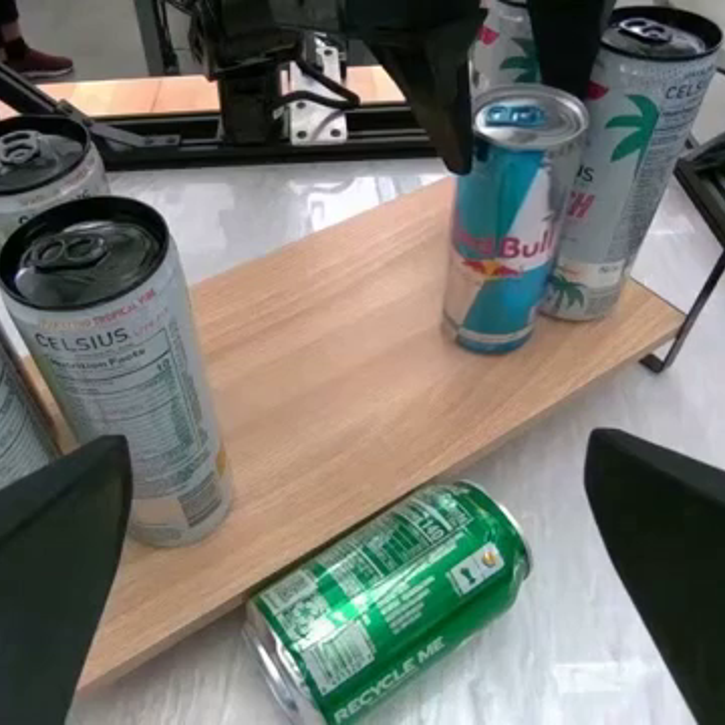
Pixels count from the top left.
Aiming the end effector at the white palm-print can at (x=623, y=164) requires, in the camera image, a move up.
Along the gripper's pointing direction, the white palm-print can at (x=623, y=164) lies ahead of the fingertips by 21.4 cm.
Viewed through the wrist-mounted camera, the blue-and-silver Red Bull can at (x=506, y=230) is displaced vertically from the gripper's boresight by 0.8 cm up.
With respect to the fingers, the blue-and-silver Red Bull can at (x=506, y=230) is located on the right.
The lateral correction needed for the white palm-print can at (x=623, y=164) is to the right.
